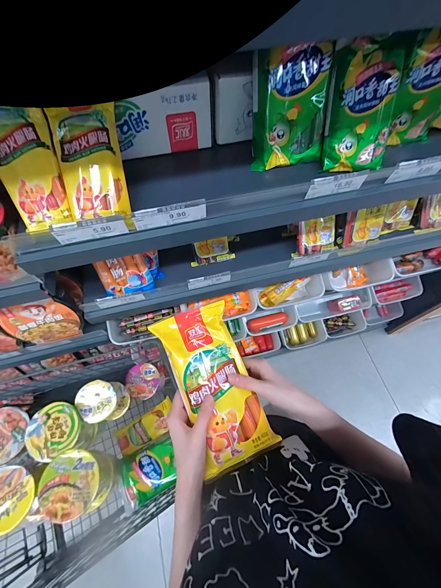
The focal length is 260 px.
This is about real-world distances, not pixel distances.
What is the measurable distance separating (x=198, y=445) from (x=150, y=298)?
0.37 meters

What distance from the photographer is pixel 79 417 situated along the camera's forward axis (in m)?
0.69

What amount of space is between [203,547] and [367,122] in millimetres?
602

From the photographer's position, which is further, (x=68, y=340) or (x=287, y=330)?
(x=287, y=330)

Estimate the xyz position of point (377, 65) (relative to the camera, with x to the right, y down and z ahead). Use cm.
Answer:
(23.3, -33.9, 38.7)

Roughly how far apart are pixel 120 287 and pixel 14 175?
0.873 ft

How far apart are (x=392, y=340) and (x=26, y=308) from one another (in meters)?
1.61

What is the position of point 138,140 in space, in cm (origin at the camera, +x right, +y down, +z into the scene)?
(-14.2, -26.7, 45.5)

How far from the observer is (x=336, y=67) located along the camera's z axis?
1.301 ft

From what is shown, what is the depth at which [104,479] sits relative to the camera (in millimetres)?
698

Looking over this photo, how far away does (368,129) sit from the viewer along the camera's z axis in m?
0.43

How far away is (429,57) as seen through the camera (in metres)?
0.40

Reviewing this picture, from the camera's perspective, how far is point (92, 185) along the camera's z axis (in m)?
0.38

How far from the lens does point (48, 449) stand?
0.65m

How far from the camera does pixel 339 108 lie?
1.349 ft

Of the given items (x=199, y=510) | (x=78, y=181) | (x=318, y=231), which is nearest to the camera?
(x=199, y=510)

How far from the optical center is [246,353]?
1227 mm

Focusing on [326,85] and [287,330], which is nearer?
[326,85]

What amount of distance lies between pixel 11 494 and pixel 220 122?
93.7cm

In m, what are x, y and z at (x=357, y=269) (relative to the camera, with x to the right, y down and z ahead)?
(0.445, -0.079, 0.850)

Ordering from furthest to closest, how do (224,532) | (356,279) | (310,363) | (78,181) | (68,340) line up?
(310,363) → (356,279) → (68,340) → (78,181) → (224,532)

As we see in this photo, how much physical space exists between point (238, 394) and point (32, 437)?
61.8cm

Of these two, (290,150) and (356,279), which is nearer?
(290,150)
